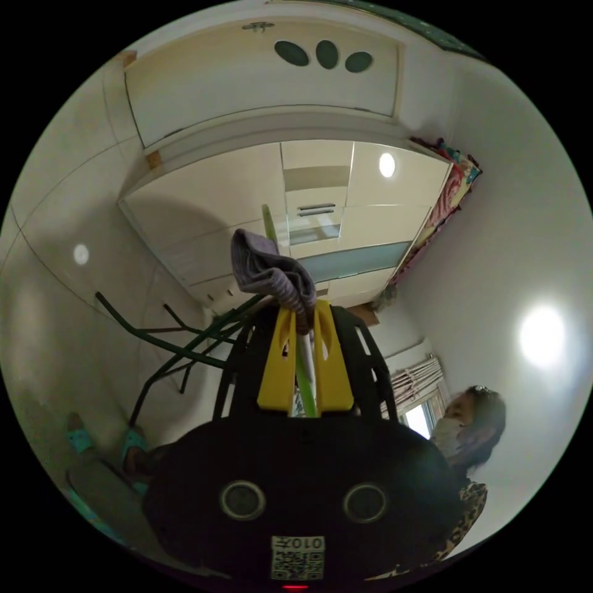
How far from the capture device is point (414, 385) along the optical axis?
9.514 ft

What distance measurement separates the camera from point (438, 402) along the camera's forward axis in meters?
2.800

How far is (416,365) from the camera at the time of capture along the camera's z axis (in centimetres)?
309.0

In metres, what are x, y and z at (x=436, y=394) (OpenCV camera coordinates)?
(3.146, 2.116, 2.888)

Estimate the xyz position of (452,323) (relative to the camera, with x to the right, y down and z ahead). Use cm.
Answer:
(287.7, 41.0, 248.3)

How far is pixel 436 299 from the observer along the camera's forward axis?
2.796m

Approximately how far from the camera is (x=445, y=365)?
2.765m

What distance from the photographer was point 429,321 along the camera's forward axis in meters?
3.114

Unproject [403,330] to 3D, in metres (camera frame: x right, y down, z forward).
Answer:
(2.409, 0.661, 3.561)

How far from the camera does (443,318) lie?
8.880 ft

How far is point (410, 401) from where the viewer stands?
2835 millimetres

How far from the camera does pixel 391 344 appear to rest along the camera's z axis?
3.474m
